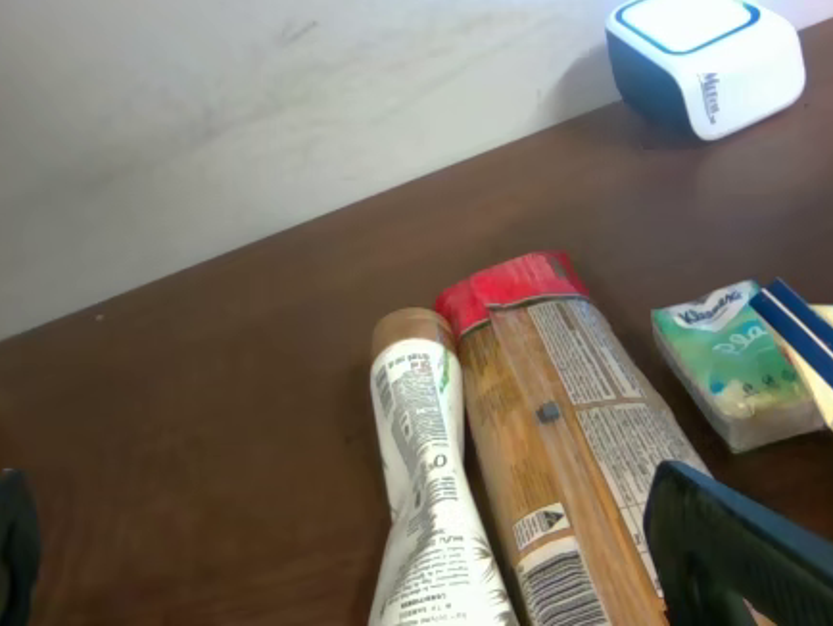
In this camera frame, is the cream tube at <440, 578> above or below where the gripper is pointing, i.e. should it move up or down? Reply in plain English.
Down.
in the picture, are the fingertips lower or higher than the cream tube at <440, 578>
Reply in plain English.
The fingertips are higher in the picture.
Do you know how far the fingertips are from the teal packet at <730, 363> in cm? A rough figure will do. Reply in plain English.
Estimated at 23cm.
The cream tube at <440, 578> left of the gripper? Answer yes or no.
No.
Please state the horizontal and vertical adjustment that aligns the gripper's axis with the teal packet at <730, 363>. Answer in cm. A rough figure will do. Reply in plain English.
Go 16cm to the right and 7cm down.
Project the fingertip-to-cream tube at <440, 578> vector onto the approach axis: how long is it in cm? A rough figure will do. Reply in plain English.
8cm in the pointing direction.
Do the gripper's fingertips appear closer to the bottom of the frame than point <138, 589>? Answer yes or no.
No.
